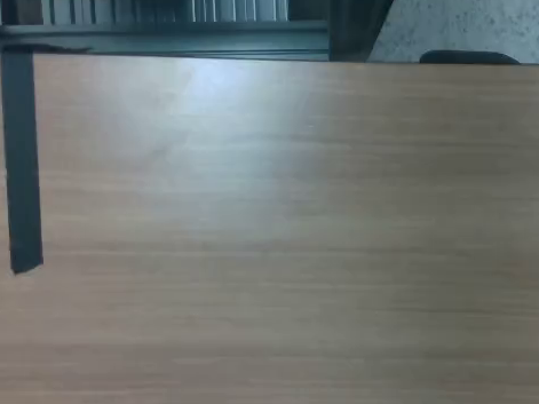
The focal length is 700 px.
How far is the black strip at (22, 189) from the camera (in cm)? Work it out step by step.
Real size ≈ 15.7 cm
Endpoints: (16, 50), (27, 271)
Size in pixels = √((27 - 16)² + (271 - 50)²) = 221 px
Distance from the camera = focal length · real size / size in pixels = 700 · 15.7 / 221 = 49.7 cm
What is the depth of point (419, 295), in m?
0.527
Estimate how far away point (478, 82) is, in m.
0.507
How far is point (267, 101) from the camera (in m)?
0.505
